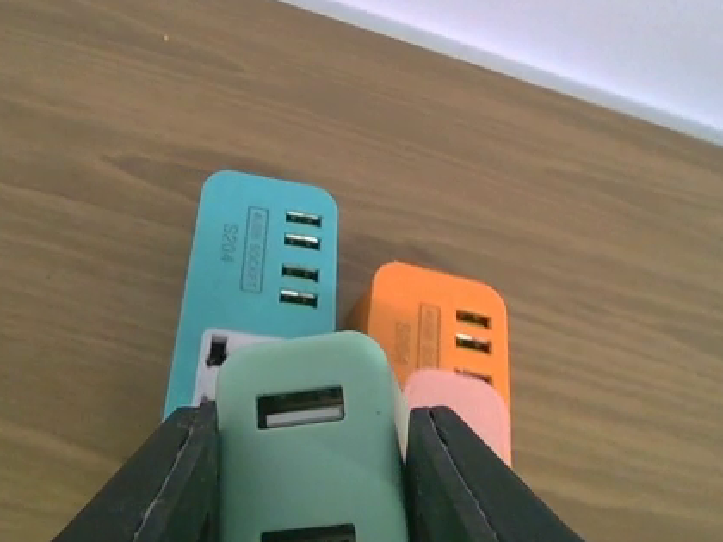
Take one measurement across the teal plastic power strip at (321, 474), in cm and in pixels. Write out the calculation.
True size ≈ 2.4 cm
Endpoints: (221, 474), (401, 474)
Size in the image = 401 − 221 = 180 px
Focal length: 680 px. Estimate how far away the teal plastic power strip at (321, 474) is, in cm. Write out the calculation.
Distance = focal length × true size / size in the image = 680 × 2.4 / 180 = 9.1 cm
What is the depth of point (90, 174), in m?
0.260
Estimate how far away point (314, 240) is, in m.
0.233
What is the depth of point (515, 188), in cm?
31.2
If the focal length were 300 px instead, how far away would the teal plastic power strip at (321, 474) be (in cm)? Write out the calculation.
Distance = focal length × true size / size in the image = 300 × 2.4 / 180 = 4.0 cm
